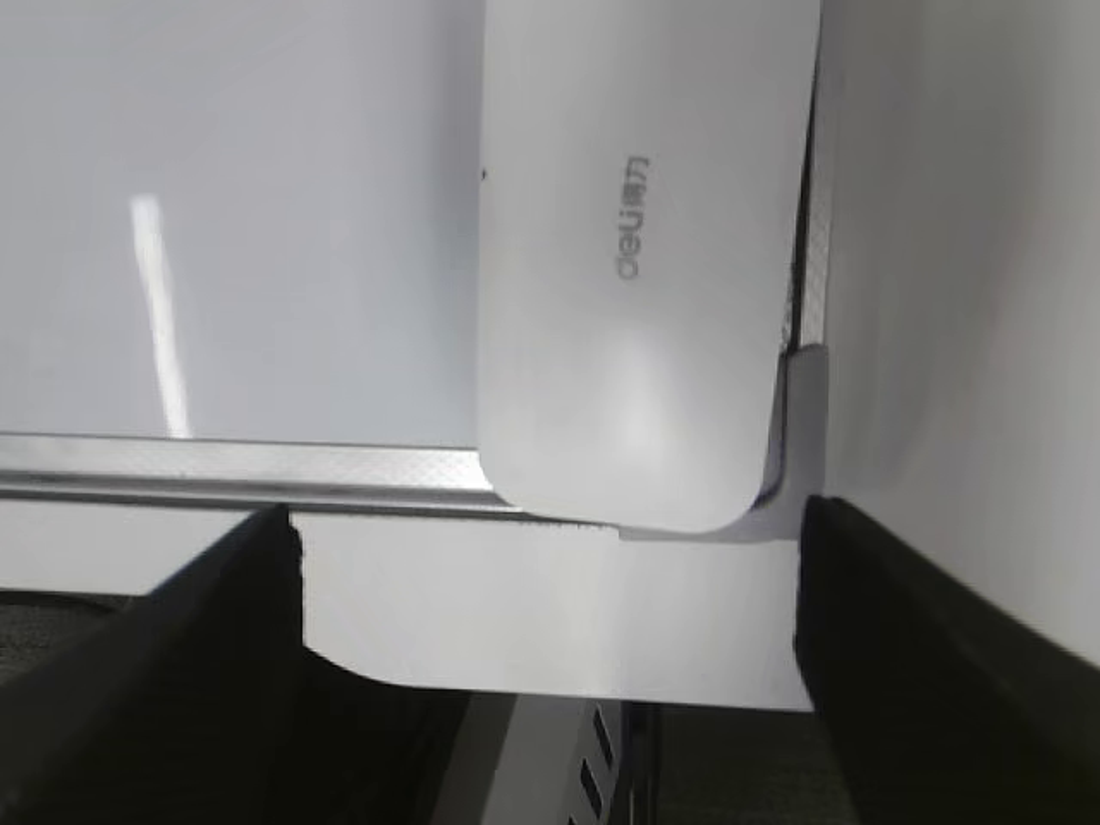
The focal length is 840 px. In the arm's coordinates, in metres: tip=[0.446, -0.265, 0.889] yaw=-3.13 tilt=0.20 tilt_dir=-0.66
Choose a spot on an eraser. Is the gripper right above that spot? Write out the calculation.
Eraser: pixel (636, 260)
Spot straight below the gripper: (586, 412)
Error right in the picture ≈ 0.010 m
Error up in the picture ≈ 0.033 m
Picture right, in the arm's axes = (cos(yaw), sin(yaw)) = (cos(-3.13), sin(-3.13)) = (-1.000, -0.012)
Picture up, in the arm's axes = (-sin(yaw), cos(yaw)) = (0.012, -1.000)
Move = error right · picture right + error up · picture up = 0.010 · (-1.000, -0.012) + 0.033 · (0.012, -1.000) = (-0.010, -0.033) m
Goal = tip + move = (0.446, -0.265) + (-0.010, -0.033) = (0.436, -0.298) m
Length of the move = √((-0.010)² + (-0.033)²) = 0.034 m
Lined up (within 0.02 m)? 0.034 ≥ 0.02, so no
